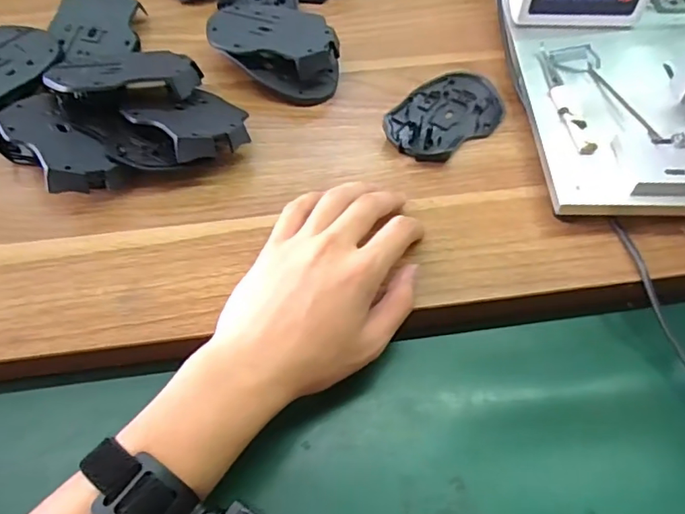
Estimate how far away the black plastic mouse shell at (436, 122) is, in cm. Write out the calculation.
Endpoints: (393, 146), (495, 87)
Actual span ≈ 9.5 cm
Apparent span = √((495 − 393)² + (146 − 87)²) = 118 px
Focal length ≈ 530 px
Depth = focal length × actual span / apparent span = 530 × 9.5 / 118 = 42.7 cm
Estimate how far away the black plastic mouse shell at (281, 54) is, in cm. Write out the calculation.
Endpoints: (206, 31), (339, 68)
Actual span ≈ 11.8 cm
Apparent span = √((339 − 206)² + (68 − 31)²) = 138 px
Depth = focal length × actual span / apparent span = 530 × 11.8 / 138 = 45.3 cm
